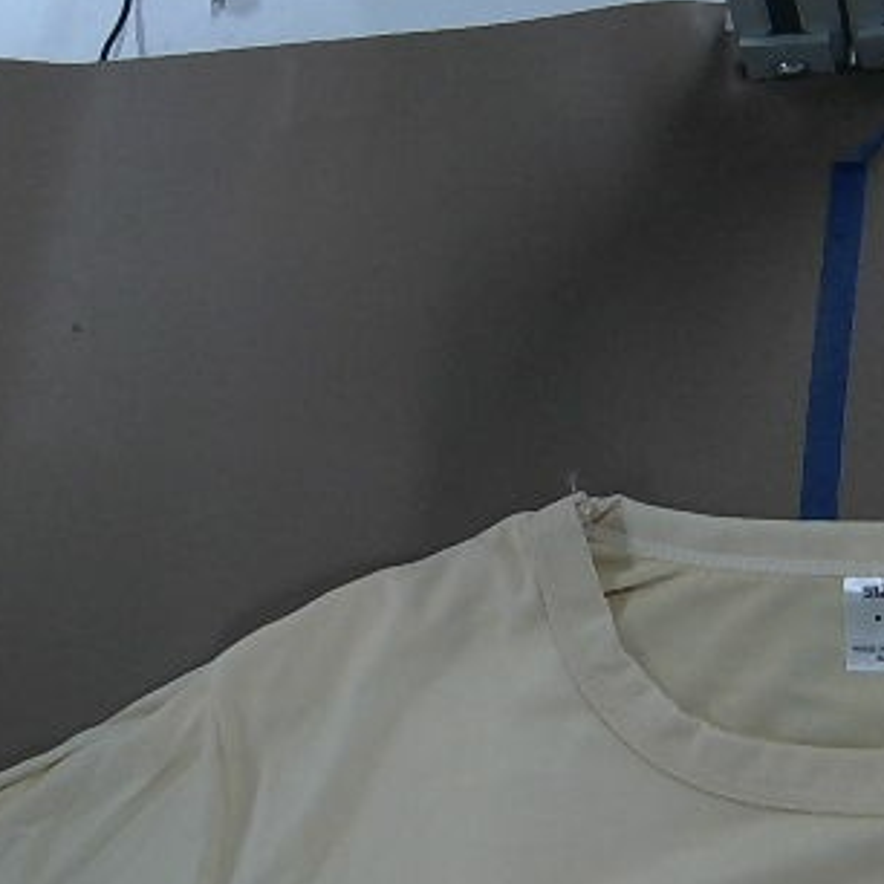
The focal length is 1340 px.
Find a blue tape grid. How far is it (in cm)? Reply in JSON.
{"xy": [827, 414], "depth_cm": 38.9}
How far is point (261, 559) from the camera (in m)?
0.46
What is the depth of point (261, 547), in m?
0.46
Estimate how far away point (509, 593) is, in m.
0.41
